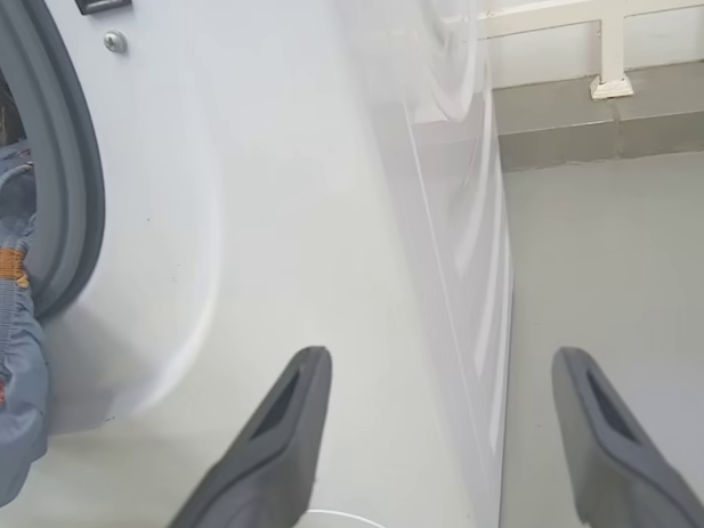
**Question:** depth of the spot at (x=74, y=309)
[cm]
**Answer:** 32.7 cm

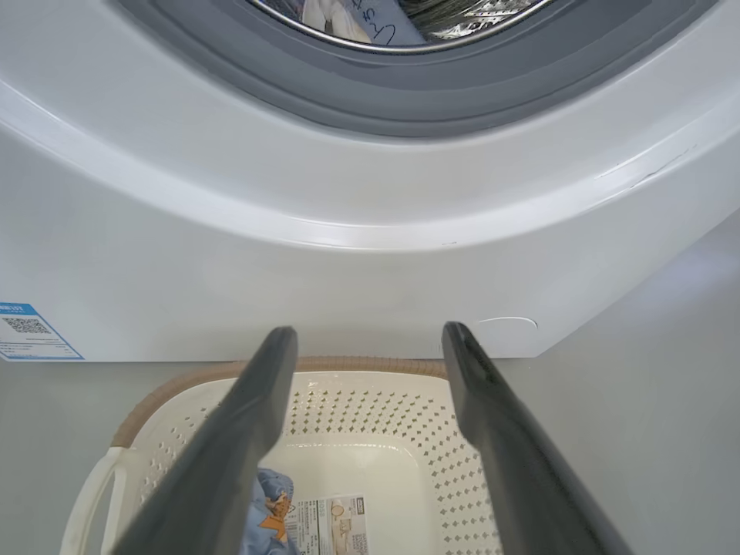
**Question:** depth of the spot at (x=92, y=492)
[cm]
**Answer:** 21.4 cm

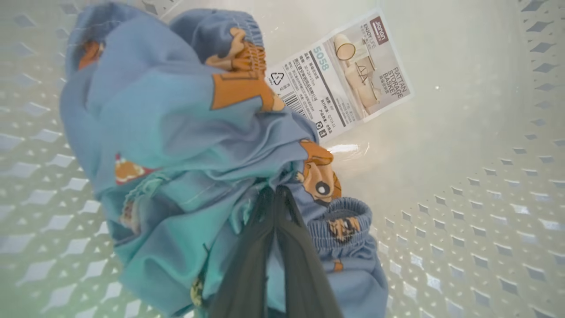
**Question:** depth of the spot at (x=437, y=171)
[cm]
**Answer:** 13.7 cm

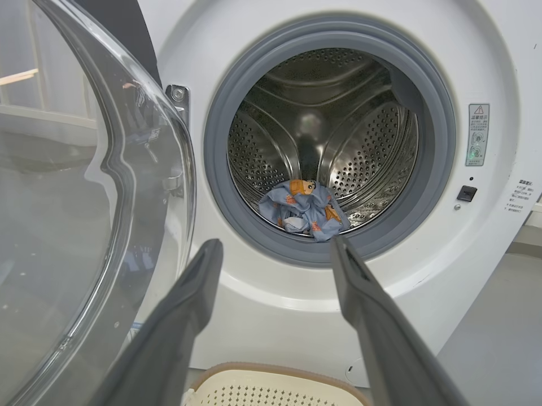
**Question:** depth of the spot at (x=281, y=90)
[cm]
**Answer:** 58.7 cm

